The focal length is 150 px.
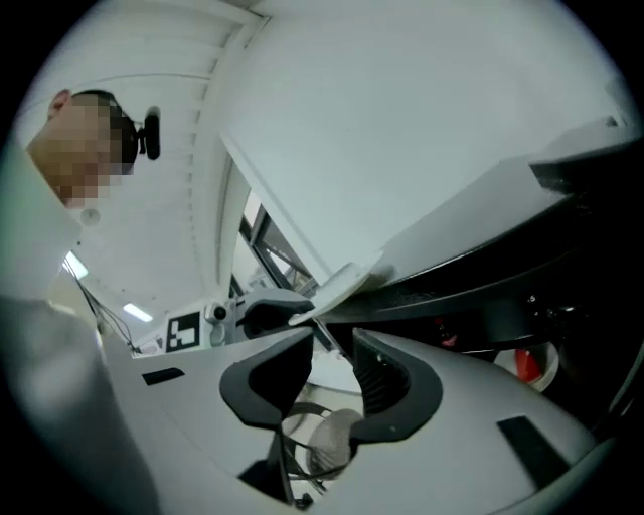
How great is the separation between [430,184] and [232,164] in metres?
1.628

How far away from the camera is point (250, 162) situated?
2.538ft

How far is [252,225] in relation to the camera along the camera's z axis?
1.455 meters

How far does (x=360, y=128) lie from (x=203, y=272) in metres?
3.732

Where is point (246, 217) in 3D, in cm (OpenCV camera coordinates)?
(-88.1, -41.0, 145.2)

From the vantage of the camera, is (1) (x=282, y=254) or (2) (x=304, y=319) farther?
(1) (x=282, y=254)

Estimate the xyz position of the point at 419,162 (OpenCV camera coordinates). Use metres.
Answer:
(0.254, -0.271, 0.359)

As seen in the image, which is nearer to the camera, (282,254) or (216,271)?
(282,254)

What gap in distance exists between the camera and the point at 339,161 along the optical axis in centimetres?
49.2

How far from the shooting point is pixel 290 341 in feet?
0.266

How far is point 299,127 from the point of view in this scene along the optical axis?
1.707 feet

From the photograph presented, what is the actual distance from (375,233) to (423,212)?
6.74 inches

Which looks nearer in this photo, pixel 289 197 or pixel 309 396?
pixel 289 197

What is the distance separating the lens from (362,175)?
0.469 meters

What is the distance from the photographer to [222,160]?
3.828 feet

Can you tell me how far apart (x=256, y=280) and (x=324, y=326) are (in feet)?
6.269

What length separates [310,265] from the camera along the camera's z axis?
0.739 meters
